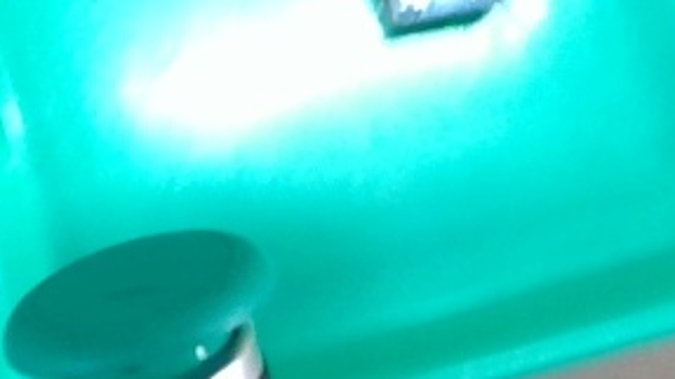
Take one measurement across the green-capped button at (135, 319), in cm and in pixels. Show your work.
Real span ≈ 3.7 cm
Edges: (7, 358), (259, 282)
Apparent span = sqrt((259 - 7)^2 + (358 - 282)^2) = 263 px
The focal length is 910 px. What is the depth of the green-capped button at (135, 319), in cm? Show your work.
Distance = focal length * real span / apparent span = 910 * 3.7 / 263 = 12.8 cm
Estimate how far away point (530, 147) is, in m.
0.282
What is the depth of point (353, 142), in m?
0.281
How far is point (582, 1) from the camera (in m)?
0.283
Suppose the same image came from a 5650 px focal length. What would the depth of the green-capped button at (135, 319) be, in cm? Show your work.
Distance = focal length * real span / apparent span = 5650 * 3.7 / 263 = 79.5 cm
